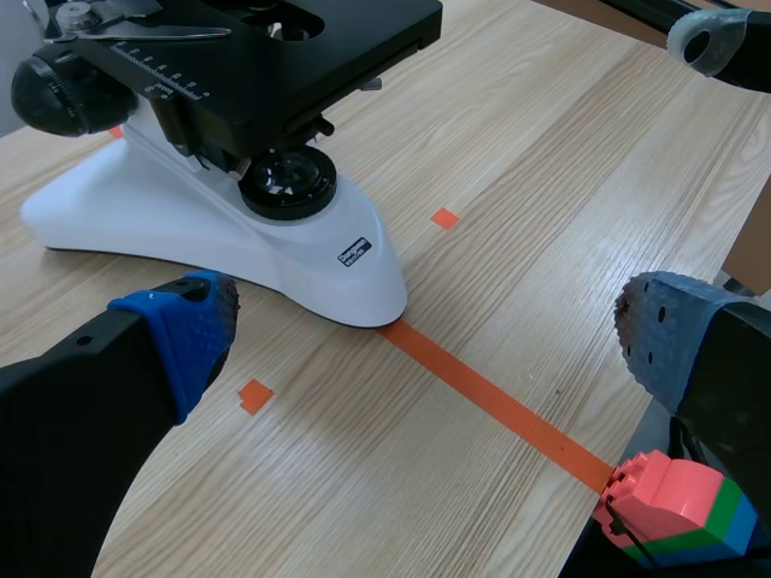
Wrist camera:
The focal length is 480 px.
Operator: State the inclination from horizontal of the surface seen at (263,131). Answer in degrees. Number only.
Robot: 89
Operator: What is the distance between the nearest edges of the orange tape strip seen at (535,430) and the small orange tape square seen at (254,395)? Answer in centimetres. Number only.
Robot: 9
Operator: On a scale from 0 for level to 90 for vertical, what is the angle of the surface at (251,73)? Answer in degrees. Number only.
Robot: 2
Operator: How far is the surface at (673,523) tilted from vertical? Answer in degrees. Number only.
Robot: 10
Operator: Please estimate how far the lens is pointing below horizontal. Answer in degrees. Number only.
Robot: 54
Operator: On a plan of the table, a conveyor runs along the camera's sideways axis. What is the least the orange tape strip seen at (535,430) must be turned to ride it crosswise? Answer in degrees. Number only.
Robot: 52
